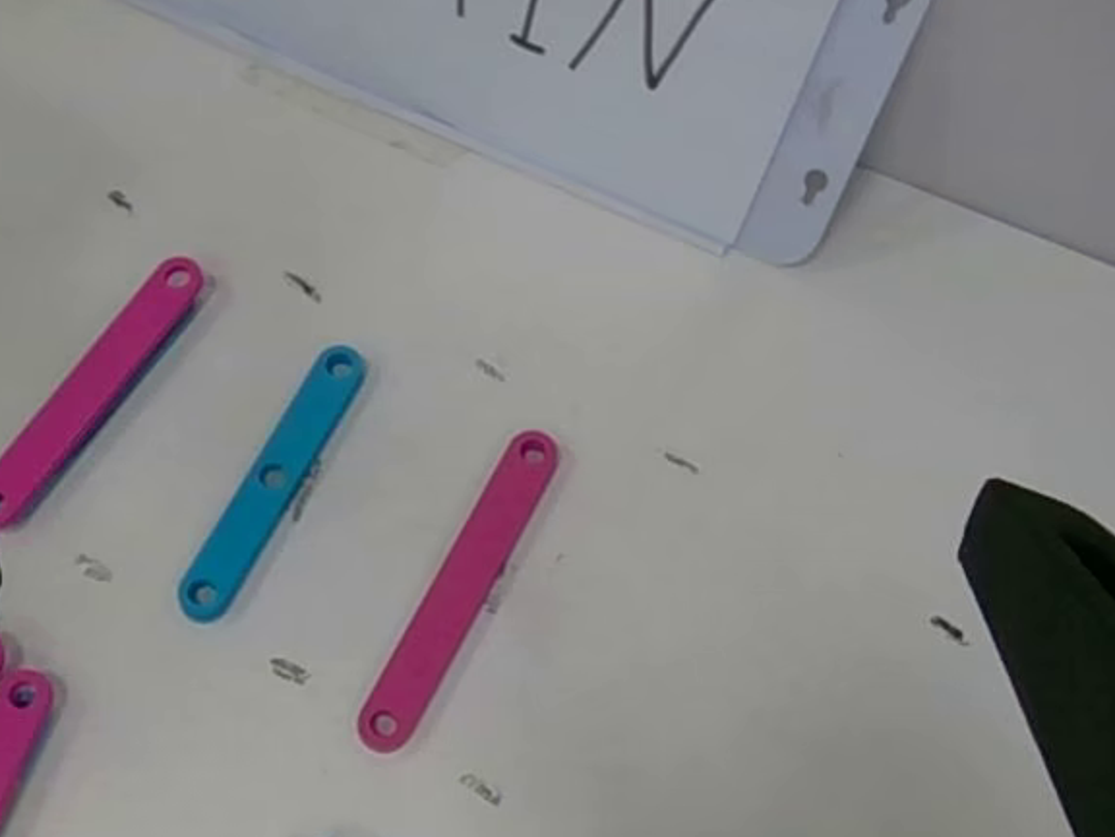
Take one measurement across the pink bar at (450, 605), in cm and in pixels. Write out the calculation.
Real size ≈ 13.0 cm
Edge pixels: (372, 749), (544, 435)
Size in pixels = sqrt((544 - 372)^2 + (749 - 435)^2) = 358 px
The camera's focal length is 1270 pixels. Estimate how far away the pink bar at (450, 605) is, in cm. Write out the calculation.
Depth = focal length * real size / size in pixels = 1270 * 13.0 / 358 = 46.1 cm
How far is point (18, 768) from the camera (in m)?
0.42
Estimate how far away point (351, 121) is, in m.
0.52
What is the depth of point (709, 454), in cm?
45.3
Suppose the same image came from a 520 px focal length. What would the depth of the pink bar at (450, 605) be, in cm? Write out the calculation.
Depth = focal length * real size / size in pixels = 520 * 13.0 / 358 = 18.9 cm
